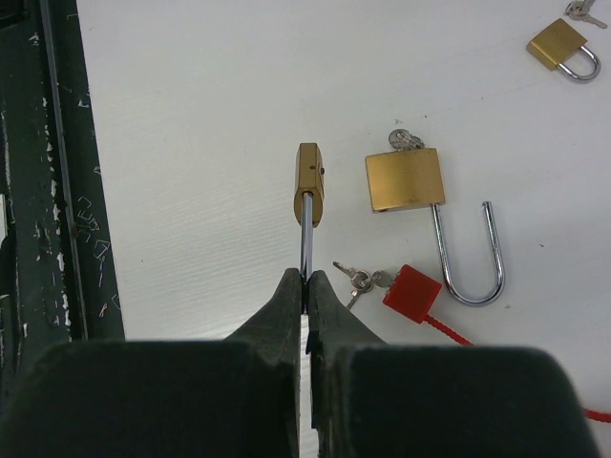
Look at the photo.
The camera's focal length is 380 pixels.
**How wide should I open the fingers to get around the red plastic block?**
The span of the red plastic block from edge to edge is 31 millimetres.

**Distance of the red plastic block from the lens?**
The range from the camera to the red plastic block is 268 millimetres.

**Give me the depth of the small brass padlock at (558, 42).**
In camera coordinates, the small brass padlock at (558, 42) has a depth of 312 millimetres.

